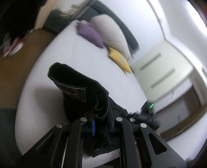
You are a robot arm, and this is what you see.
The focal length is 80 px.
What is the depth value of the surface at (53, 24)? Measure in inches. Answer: 49.1
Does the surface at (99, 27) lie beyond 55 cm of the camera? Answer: yes
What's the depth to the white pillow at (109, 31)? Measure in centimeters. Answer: 129.6
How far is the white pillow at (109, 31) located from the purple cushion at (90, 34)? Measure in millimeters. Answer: 593
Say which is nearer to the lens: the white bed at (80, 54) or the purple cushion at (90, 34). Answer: white bed
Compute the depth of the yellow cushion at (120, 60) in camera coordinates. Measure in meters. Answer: 1.238
